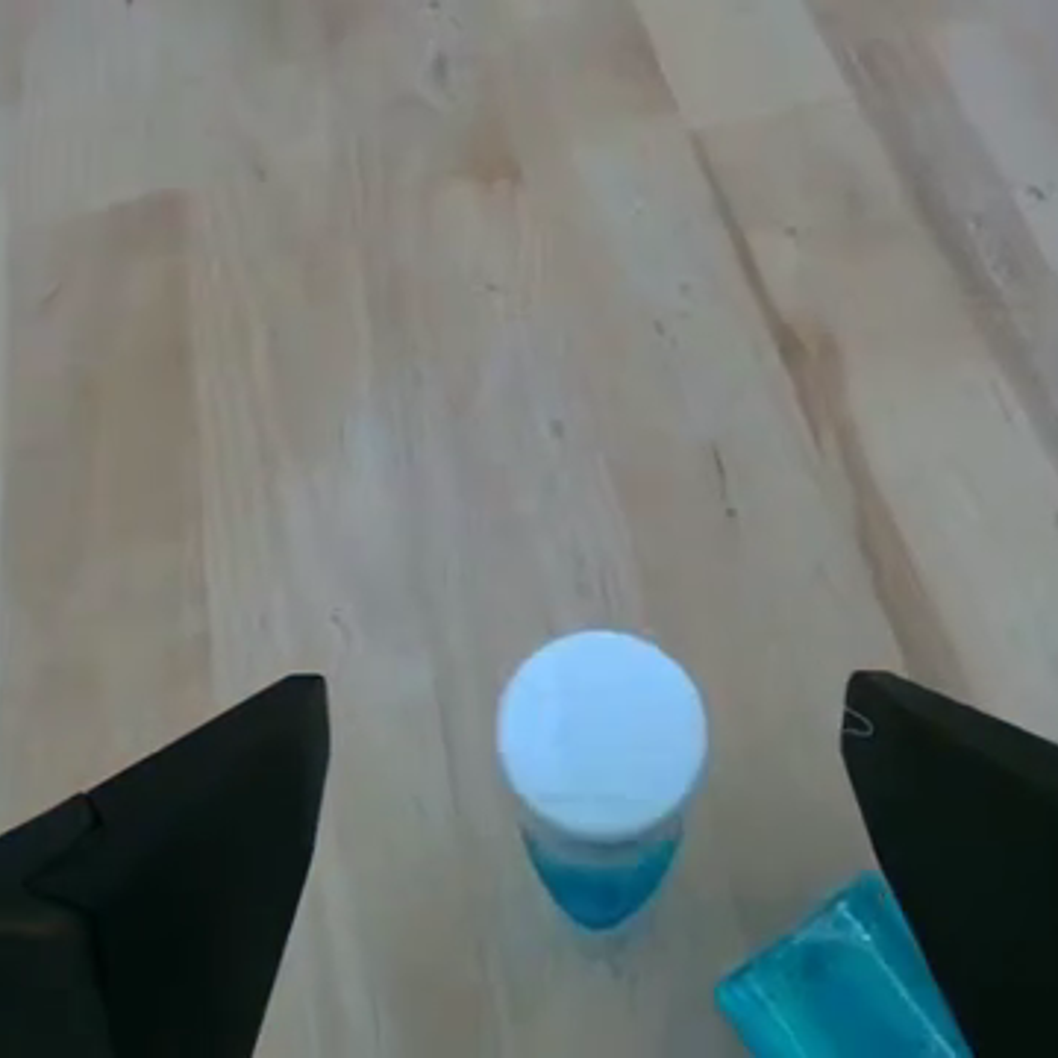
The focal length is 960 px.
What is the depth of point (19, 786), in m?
0.199
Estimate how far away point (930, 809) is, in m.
0.088
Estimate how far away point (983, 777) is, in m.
0.080
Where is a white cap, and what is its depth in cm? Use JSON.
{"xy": [598, 706], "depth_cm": 10.4}
